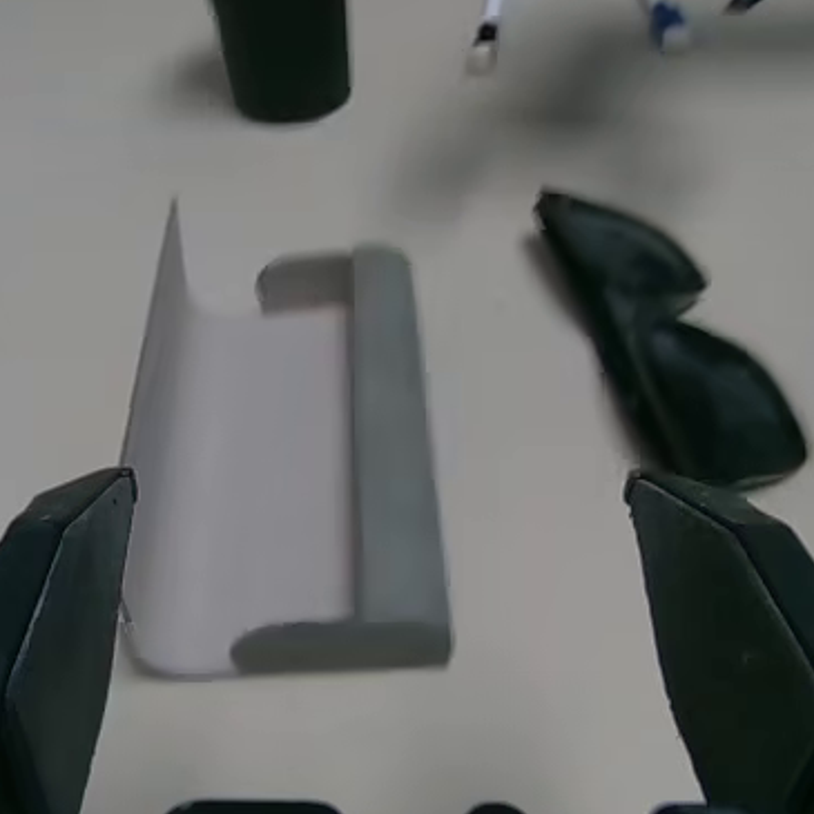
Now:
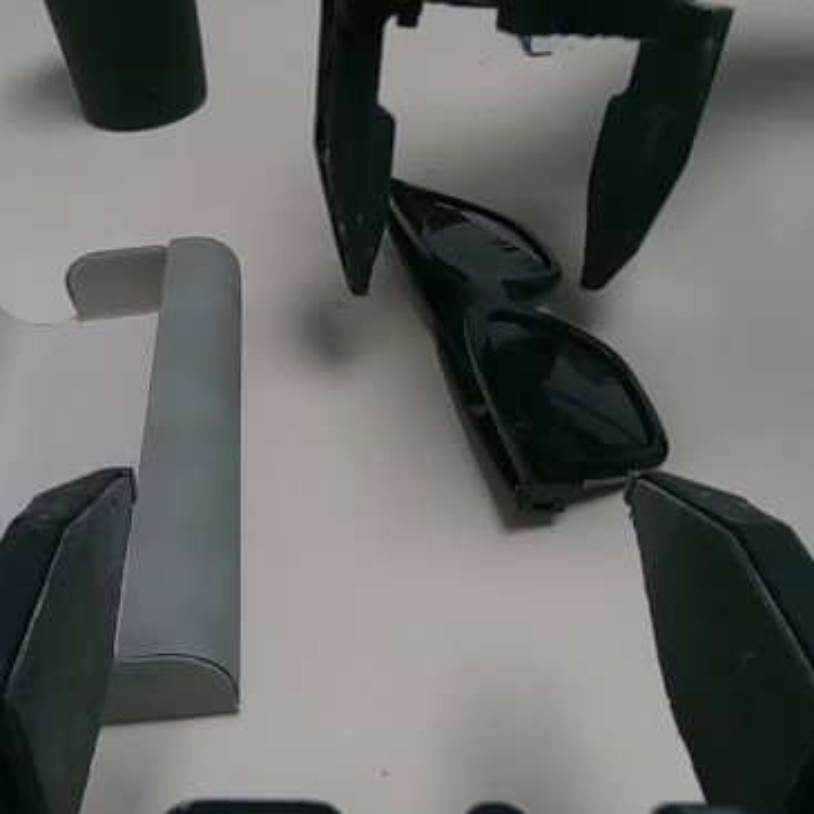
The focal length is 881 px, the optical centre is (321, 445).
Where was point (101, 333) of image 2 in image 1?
[287, 328]
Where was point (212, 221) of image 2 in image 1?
[376, 222]
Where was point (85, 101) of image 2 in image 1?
[240, 95]
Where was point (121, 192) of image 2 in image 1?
[284, 189]
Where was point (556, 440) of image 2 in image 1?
[713, 439]
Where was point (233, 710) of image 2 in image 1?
[444, 661]
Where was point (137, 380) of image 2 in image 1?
[324, 371]
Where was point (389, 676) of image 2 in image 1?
[573, 639]
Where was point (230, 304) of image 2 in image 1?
[413, 308]
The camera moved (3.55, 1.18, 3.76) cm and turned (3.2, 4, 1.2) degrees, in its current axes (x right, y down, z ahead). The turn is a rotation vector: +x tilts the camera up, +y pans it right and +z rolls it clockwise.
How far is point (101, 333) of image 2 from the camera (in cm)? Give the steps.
Same point in image 1: (287, 328)
Lens distortion: small
With the camera's turn undone = (287, 328) rotated by (-3.2, -4, -1.2) degrees = (224, 379)
Disparity in x = 224 - 101 = 123 px
Pixels from centre = 224 - 321 = -97 px
Depth = (focal length × move right - pixels from centre × move ahead) / disparity = (881 × 3.55 - (-97) × 3.76) / 123 = (3127.55 - (-364.72)) / 123 = 3492.27 / 123 = 28.4 cm
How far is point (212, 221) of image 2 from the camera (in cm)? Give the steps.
Same point in image 1: (376, 222)
Lens distortion: small
With the camera's turn undone = (376, 222) rotated by (-3.2, -4, -1.2) degrees = (310, 274)
Disparity in x = 310 - 212 = 98 px
Pixels from centre = 310 - 321 = -11 px
Depth = (focal length × move right - pixels from centre × move ahead) / disparity = (881 × 3.55 - (-11) × 3.76) / 98 = (3127.55 - (-41.36)) / 98 = 3168.91 / 98 = 32.3 cm
